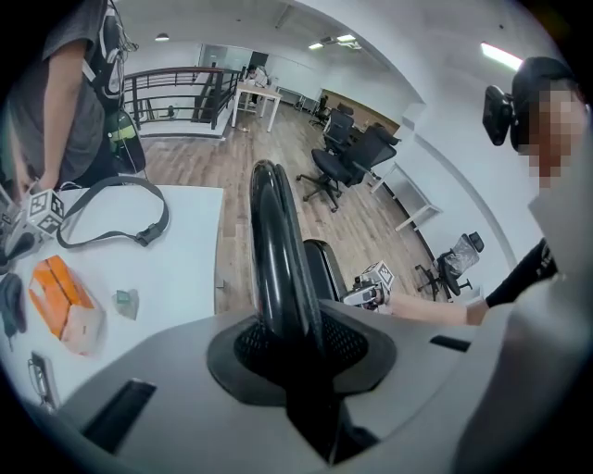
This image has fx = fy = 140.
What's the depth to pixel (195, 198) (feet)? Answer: 0.9 ft
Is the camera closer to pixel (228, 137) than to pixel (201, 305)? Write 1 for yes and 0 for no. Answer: 0
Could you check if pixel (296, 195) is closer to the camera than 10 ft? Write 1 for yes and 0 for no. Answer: 1
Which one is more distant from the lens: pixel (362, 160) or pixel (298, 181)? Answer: Pixel (298, 181)
